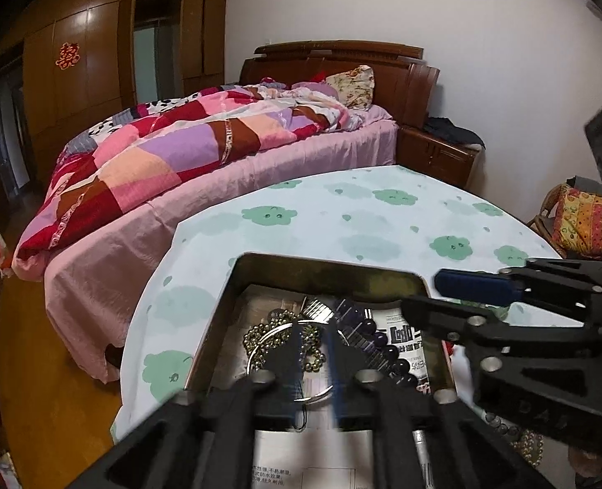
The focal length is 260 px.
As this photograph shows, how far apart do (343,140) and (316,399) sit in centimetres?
118.9

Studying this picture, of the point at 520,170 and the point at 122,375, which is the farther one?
the point at 520,170

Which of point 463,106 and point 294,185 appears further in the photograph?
point 463,106

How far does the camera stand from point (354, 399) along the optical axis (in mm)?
66

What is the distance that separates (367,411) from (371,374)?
0.015m

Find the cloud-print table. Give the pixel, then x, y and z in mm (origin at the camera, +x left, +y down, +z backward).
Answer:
[350, 207], at (-65, -49, -332)

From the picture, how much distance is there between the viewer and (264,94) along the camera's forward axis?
54.20 inches

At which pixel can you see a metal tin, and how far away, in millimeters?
(329,270), 195 millimeters

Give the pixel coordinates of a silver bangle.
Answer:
(316, 398)

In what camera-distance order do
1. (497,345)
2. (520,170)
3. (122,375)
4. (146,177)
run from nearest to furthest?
1. (497,345)
2. (122,375)
3. (146,177)
4. (520,170)

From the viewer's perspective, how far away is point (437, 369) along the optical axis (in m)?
0.134

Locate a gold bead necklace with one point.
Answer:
[263, 340]

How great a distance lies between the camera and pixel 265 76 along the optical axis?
6.889 ft

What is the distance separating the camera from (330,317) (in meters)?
0.181

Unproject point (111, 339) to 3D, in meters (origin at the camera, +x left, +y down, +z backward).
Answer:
(0.590, 0.279, -0.587)

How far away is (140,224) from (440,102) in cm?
191.8

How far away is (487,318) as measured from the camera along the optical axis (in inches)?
3.26

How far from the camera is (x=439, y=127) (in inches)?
53.88

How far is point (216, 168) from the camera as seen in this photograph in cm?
78.7

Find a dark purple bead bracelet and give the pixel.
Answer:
(387, 348)

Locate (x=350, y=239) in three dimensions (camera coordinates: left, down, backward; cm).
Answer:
(-5.6, -0.6, -28.4)

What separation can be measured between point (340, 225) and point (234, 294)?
6.28 inches

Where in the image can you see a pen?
(426, 468)
